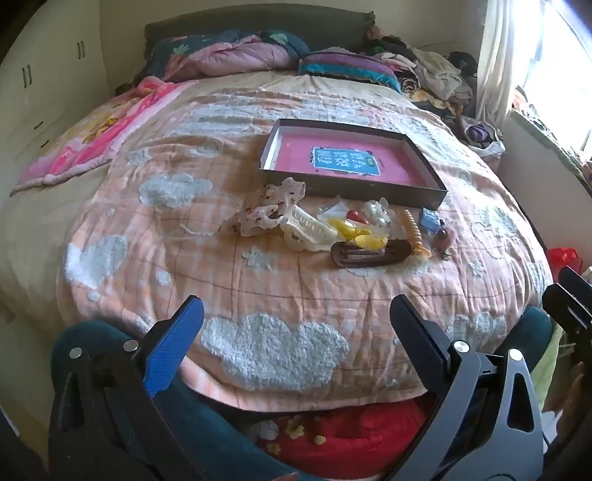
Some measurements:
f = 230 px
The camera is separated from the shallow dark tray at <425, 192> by 12.3 inches.
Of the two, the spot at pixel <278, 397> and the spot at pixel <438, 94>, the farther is the spot at pixel <438, 94>.
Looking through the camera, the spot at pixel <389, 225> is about 11.9 inches away.
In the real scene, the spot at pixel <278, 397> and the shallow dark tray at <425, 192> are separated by 13.8 inches, point to point.
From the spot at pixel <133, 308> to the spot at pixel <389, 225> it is 13.8 inches.
